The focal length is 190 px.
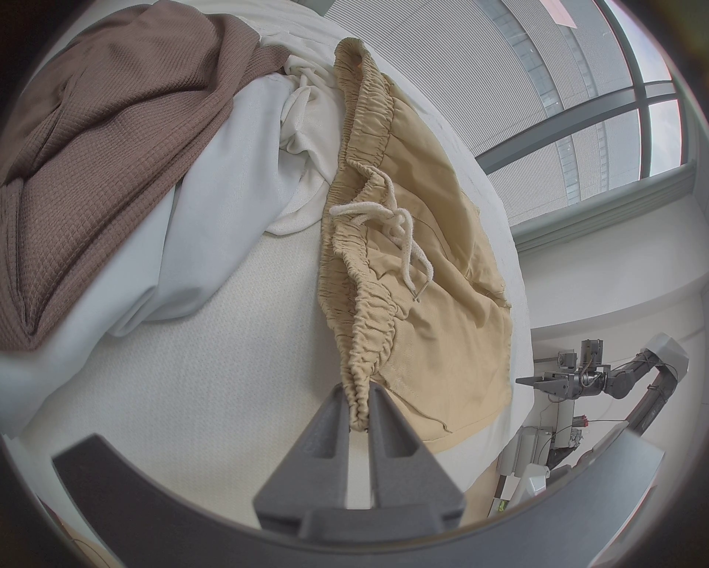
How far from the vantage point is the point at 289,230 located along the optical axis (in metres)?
0.119

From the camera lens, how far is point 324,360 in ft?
0.371

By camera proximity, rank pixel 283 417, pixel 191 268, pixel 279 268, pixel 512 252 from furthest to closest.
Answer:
1. pixel 512 252
2. pixel 279 268
3. pixel 283 417
4. pixel 191 268

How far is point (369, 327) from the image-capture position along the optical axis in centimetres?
8.5

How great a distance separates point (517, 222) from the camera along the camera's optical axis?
1365 mm

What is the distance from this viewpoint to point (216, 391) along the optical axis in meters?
0.073

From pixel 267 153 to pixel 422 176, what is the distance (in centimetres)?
11.8

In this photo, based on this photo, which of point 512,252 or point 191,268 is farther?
point 512,252

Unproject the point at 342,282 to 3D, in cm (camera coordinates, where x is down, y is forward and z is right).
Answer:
(-0.1, 11.3, -0.7)

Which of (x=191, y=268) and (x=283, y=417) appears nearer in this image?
(x=191, y=268)

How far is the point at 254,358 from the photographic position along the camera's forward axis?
89 mm

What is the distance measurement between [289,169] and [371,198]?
0.191ft

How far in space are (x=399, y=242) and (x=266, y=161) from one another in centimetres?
11.6

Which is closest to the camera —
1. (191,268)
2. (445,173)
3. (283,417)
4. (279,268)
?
(191,268)

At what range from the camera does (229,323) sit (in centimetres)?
8.7

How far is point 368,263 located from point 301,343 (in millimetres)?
69

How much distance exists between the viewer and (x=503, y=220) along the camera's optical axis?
86.8 cm

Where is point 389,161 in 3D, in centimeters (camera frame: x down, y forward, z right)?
(-9.6, 13.2, 2.7)

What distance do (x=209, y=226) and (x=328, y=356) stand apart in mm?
98

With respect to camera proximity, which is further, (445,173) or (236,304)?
(445,173)

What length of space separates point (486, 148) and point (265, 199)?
1.605 metres

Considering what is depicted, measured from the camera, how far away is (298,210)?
120 millimetres

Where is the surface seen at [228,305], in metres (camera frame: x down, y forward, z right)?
(0.011, 0.089, -0.066)
